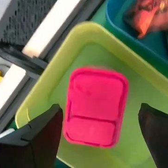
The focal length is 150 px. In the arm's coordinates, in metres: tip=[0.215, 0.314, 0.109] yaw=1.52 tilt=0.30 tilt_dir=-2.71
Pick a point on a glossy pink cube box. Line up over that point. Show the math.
Glossy pink cube box: at (95, 106)
Going straight down, the gripper lands at: (100, 108)
Offset right in the image ≈ -0.004 m
Offset up in the image ≈ 0.002 m
Image right, in the arm's axes = (cos(yaw), sin(yaw)) = (cos(1.52), sin(1.52)) = (0.051, 0.999)
Image up, in the arm's axes = (-sin(yaw), cos(yaw)) = (-0.999, 0.051)
Move = offset right × image right + offset up × image up = -0.004 × (0.051, 0.999) + 0.002 × (-0.999, 0.051) = (-0.002, -0.004) m
New position = tip + move = (0.215, 0.314) + (-0.002, -0.004) = (0.213, 0.310) m
Length of the move = √((-0.002)² + (-0.004)²) = 0.004 m
Lined up already (within 0.02 m)? 0.004 < 0.02, so yes
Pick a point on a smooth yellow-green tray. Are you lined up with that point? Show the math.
Smooth yellow-green tray: at (159, 93)
Going straight down, the gripper lands at: (100, 108)
Offset right in the image ≈ 0.072 m
Offset up in the image ≈ 0.001 m
Image right, in the arm's axes = (cos(yaw), sin(yaw)) = (cos(1.52), sin(1.52)) = (0.051, 0.999)
Image up, in the arm's axes = (-sin(yaw), cos(yaw)) = (-0.999, 0.051)
Move = offset right × image right + offset up × image up = 0.072 × (0.051, 0.999) + 0.001 × (-0.999, 0.051) = (0.003, 0.072) m
New position = tip + move = (0.215, 0.314) + (0.003, 0.072) = (0.218, 0.386) m
Length of the move = √(0.003² + 0.072²) = 0.072 m
Lined up (within 0.02 m)? 0.072 ≥ 0.02, so no
